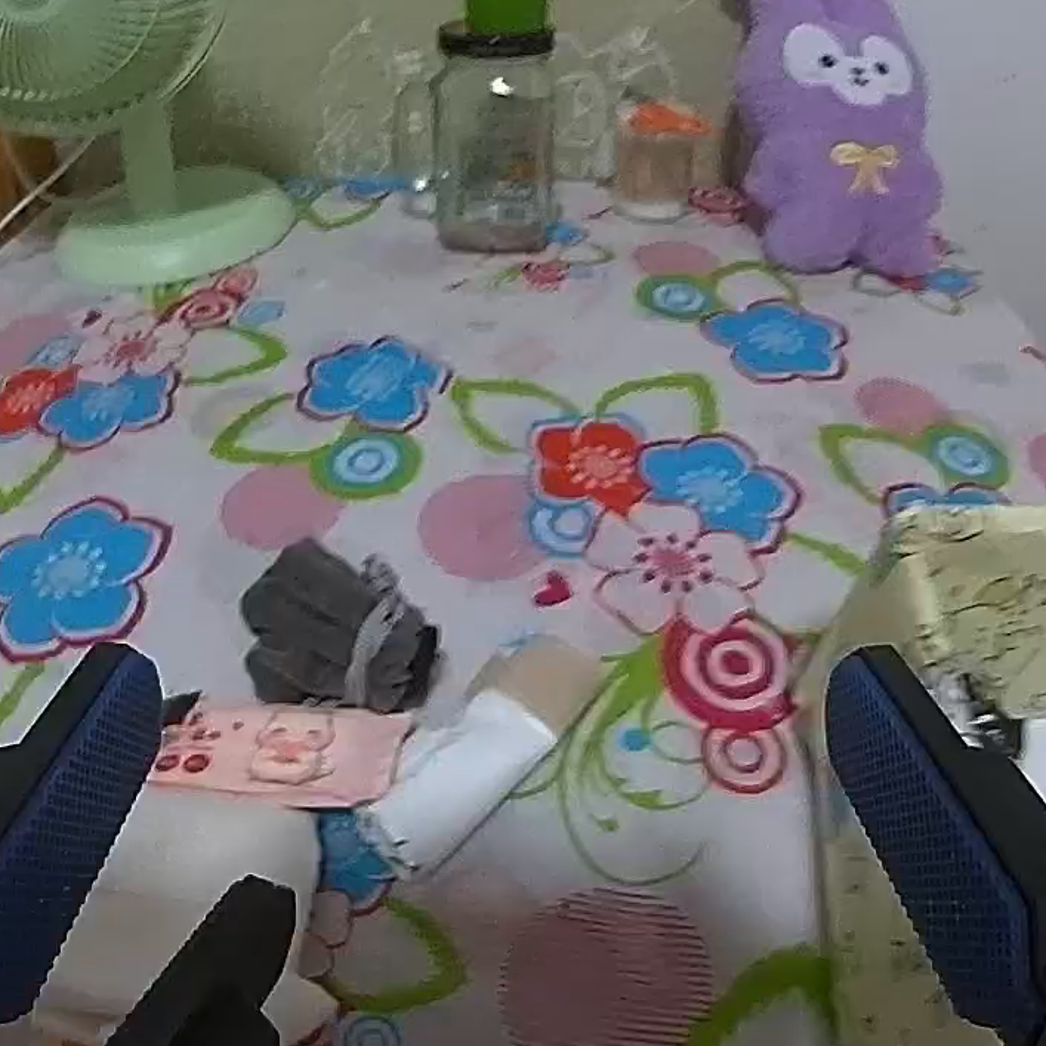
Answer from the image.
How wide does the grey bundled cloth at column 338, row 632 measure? 2.4 inches.
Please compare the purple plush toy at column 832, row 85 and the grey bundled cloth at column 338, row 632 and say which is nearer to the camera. The grey bundled cloth.
